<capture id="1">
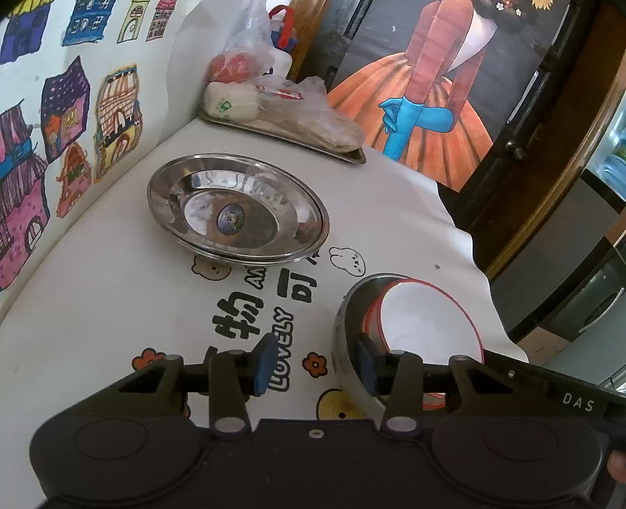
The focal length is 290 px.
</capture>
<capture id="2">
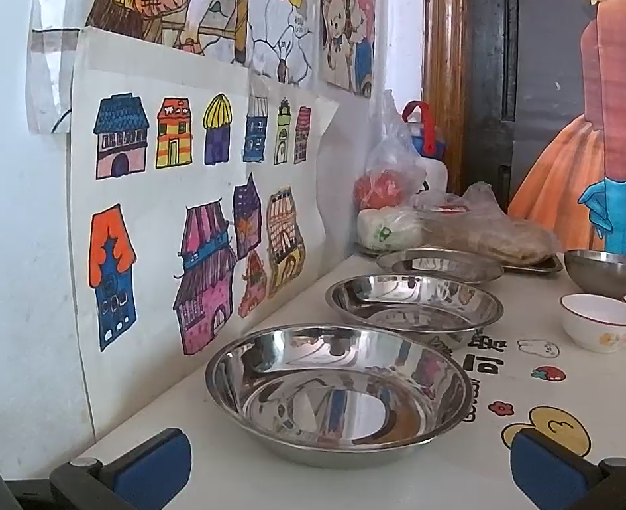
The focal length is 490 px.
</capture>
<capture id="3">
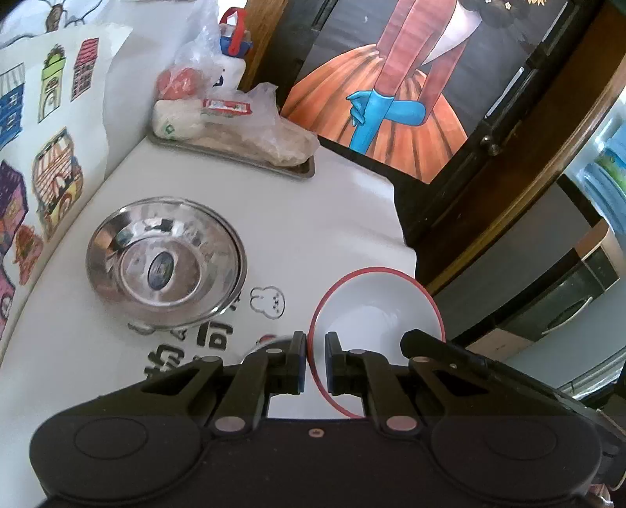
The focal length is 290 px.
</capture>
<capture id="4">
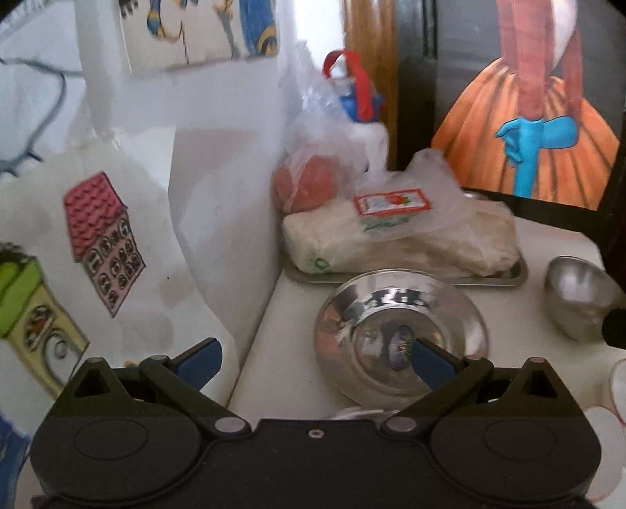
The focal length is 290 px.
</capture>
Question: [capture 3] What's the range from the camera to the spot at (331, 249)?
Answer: About 420 mm from the camera.

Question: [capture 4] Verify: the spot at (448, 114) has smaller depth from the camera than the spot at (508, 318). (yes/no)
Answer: no

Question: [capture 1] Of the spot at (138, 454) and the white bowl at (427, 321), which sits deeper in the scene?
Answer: Farther: the white bowl at (427, 321)

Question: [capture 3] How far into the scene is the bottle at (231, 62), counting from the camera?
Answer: It's 405 mm away.

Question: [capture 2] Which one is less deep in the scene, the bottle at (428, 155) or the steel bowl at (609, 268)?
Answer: The steel bowl sits closer.

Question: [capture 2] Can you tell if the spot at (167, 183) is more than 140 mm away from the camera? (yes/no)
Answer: yes

